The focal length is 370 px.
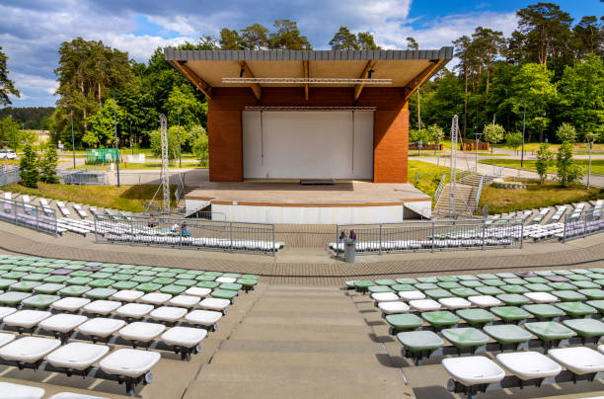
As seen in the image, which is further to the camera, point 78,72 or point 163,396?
point 78,72

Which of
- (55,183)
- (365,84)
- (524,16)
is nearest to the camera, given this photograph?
(365,84)

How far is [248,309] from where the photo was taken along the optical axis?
7.73 m

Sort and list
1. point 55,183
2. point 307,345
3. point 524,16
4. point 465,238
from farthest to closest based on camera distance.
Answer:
point 524,16, point 55,183, point 465,238, point 307,345

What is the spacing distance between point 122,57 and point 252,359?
86.6 meters

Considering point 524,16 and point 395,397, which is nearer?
point 395,397

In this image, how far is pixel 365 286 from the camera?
8.72 m

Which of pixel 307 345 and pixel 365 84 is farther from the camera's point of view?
pixel 365 84

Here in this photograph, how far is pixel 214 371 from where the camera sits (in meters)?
4.59

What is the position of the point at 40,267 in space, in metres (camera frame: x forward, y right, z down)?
(9.10, -6.40, 1.66)

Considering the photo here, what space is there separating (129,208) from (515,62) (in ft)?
234

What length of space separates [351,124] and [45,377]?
976 inches

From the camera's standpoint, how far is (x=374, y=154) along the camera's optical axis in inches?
1049

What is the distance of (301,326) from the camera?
21.3 feet

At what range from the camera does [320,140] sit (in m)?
27.3

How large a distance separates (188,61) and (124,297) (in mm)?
16411

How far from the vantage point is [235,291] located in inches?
289

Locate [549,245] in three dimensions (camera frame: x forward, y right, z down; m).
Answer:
(13.06, 8.70, 1.61)

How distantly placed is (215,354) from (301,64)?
60.3ft

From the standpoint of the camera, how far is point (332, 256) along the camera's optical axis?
13117 millimetres

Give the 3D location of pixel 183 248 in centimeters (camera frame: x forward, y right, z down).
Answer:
(1334, -427, 176)

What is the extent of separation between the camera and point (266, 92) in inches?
1032

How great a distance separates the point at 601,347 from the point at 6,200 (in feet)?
65.6
